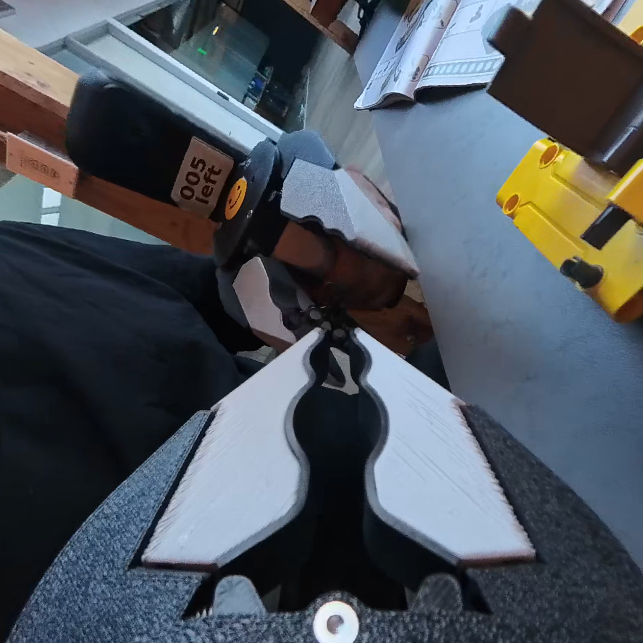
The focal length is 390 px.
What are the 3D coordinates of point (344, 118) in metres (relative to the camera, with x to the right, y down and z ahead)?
(0.230, -1.815, 3.914)

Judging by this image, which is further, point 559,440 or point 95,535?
point 559,440

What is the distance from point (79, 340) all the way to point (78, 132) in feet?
0.486

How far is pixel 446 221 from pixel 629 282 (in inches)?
5.89

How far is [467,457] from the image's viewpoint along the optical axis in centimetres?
7.8

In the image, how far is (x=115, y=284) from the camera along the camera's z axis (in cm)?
35.1

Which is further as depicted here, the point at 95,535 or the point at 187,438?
the point at 187,438

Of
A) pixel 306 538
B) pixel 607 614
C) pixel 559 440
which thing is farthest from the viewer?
pixel 559 440

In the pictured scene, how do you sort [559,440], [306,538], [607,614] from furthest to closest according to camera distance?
[559,440], [306,538], [607,614]

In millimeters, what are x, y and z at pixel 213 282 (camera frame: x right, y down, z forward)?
(-109, -36, 422)

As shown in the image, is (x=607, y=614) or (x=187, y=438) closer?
(x=607, y=614)

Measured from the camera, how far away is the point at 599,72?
0.105m

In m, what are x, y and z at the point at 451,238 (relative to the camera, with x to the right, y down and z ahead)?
(0.071, -0.043, 0.217)

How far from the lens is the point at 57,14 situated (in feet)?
13.373

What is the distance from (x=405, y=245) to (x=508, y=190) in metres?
0.038

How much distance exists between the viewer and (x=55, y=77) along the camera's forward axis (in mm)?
865

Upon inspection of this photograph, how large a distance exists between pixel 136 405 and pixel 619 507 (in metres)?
0.273

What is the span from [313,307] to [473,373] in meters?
0.071

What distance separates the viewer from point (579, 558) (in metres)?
0.057

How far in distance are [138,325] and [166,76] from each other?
5322 mm

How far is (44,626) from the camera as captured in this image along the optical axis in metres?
0.052

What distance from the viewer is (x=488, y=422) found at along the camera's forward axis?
0.289 feet

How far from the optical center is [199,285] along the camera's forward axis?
1.359 feet
